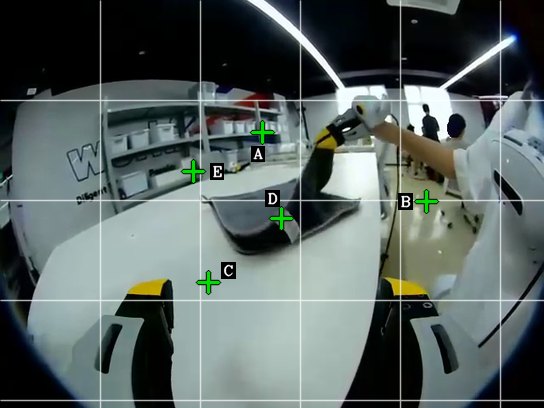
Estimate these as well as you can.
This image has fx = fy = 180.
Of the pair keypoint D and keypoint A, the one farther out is keypoint A.
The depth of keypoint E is 2532 mm.
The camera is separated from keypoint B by 2216 mm.
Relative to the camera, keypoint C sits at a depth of 225 mm.
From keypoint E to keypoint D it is 2627 mm.
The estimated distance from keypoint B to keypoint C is 3292 mm.
